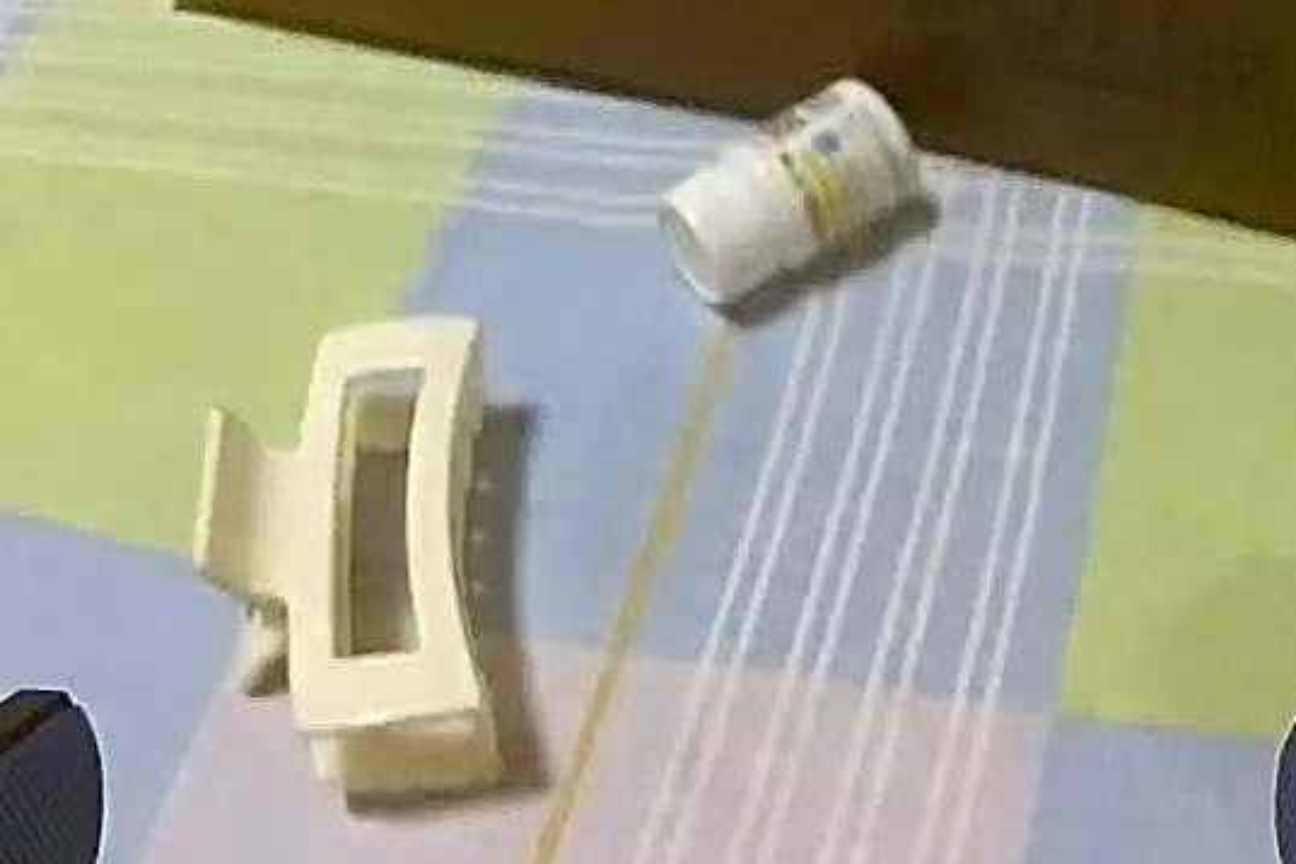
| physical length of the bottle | 5 centimetres. |
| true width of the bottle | 3 centimetres. |
